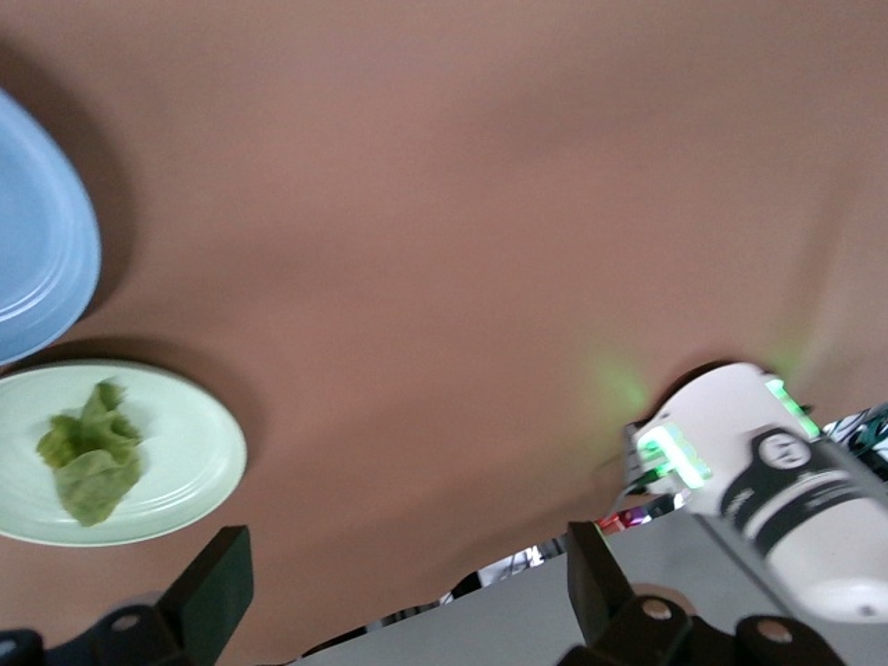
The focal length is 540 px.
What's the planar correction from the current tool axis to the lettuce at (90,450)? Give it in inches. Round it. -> Move the gripper 10 in left and 2 in down.
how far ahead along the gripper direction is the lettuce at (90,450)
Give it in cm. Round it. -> Roughly 22 cm.
